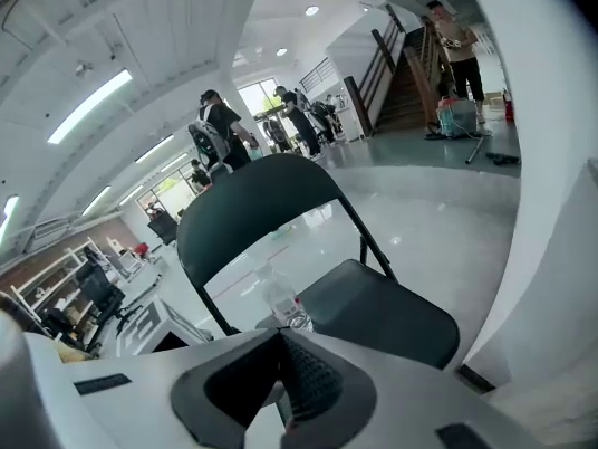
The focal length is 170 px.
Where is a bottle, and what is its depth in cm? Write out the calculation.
Position in the image: (279, 295)
Opposite edges: (270, 307), (295, 293)
Size in pixels = sqrt((295 - 270)^2 + (307 - 293)^2) = 29 px
True size: about 5.6 cm
Distance = focal length * true size / size in pixels = 170 * 5.6 / 29 = 32.8 cm
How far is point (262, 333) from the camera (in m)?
0.097
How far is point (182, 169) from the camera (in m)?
3.953
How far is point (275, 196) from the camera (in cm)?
40.6
